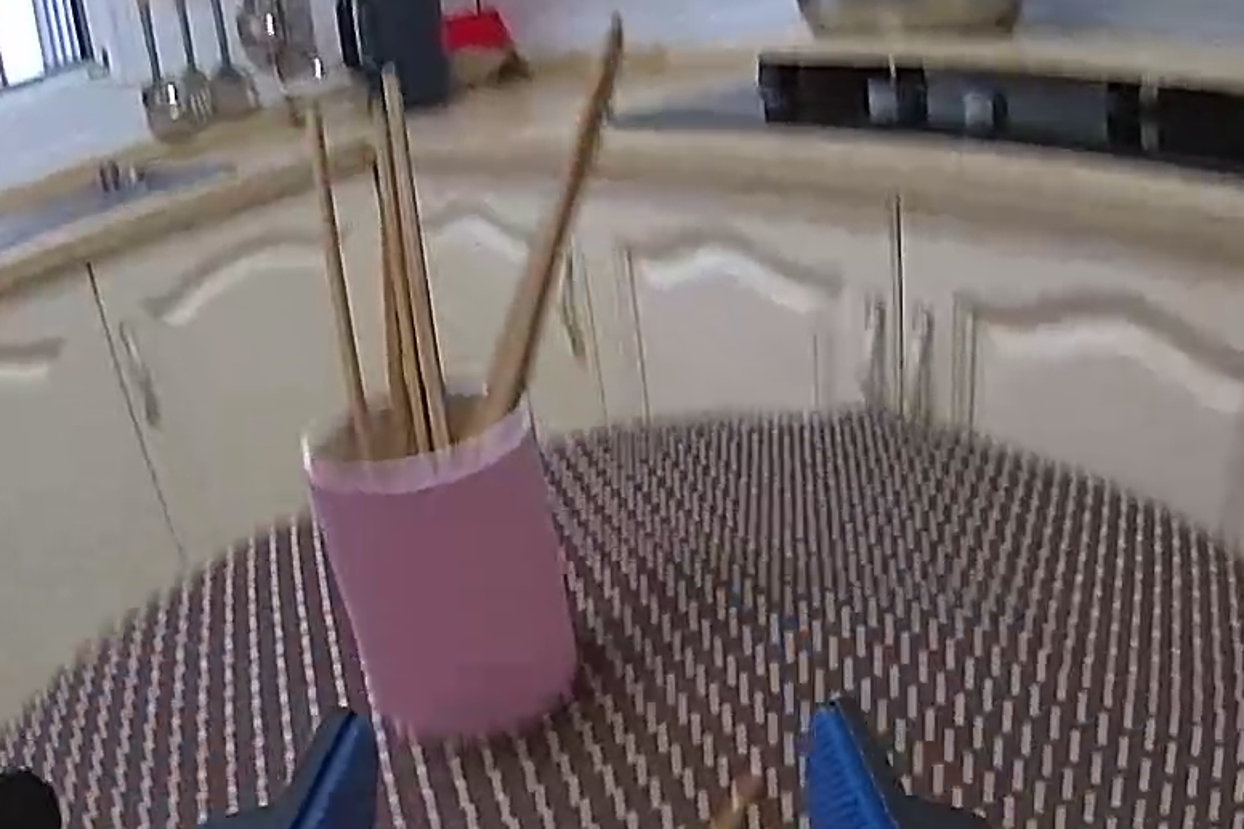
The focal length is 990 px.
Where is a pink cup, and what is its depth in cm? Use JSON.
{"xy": [446, 558], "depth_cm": 31.6}
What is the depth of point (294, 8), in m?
1.693
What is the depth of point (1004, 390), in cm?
77.4
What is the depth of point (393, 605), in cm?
32.4
